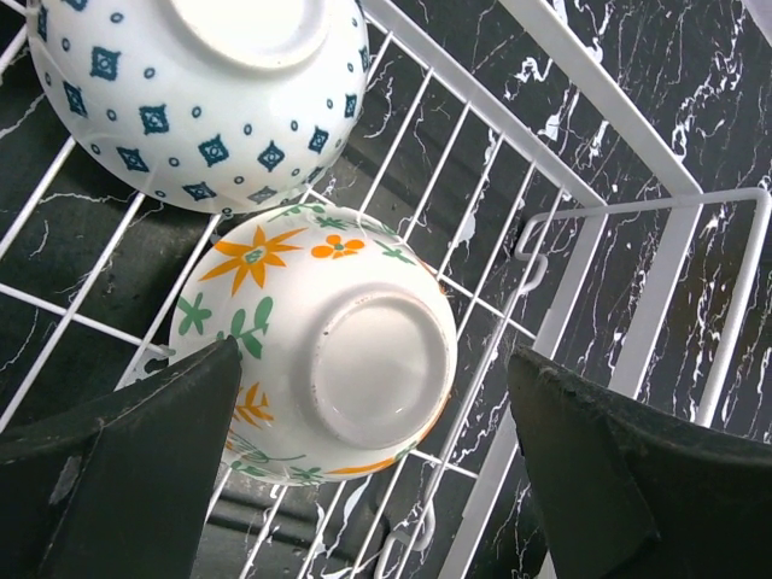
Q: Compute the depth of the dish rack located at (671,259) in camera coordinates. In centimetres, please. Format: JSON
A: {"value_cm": 22.5}
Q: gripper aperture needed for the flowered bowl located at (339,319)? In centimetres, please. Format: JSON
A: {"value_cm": 6.7}
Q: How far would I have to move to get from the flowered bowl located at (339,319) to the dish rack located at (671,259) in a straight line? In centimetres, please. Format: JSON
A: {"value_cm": 18.0}
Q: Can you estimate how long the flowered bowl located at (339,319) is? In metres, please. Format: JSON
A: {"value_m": 0.096}
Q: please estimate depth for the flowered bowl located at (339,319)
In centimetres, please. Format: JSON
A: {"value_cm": 13.1}
